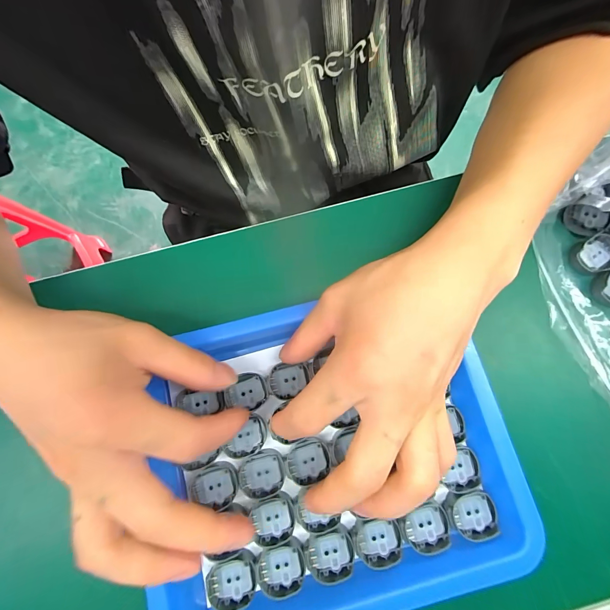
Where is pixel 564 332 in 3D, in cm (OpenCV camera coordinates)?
(17.9, 1.9, 21.7)

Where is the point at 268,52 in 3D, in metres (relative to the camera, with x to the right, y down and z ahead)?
(-0.019, -0.134, 0.166)

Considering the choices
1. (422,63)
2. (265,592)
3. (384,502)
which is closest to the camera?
(384,502)

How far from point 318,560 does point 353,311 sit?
152 millimetres

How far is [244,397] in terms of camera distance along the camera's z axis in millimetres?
207

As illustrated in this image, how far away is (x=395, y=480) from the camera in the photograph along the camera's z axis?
14.7 centimetres

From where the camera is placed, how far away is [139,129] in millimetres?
211

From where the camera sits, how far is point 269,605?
0.177 metres

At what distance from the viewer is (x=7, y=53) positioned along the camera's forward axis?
162 mm

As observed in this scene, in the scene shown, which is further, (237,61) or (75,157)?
(75,157)

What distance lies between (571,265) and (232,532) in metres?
0.281

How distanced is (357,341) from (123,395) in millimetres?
105

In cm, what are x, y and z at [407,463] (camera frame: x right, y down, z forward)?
(4.7, 7.3, 14.5)

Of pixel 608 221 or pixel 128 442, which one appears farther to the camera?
pixel 608 221

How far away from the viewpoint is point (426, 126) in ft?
0.788

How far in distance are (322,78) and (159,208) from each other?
3.315ft

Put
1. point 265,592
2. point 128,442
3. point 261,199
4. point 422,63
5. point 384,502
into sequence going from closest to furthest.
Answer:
point 128,442
point 384,502
point 265,592
point 422,63
point 261,199

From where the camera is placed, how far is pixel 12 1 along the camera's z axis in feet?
0.481

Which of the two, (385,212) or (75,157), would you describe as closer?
(385,212)

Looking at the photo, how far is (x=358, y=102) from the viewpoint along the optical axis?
8.73 inches

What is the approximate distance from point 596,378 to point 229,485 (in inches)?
9.79

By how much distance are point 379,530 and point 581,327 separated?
0.195 metres

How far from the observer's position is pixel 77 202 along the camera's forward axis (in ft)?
3.458
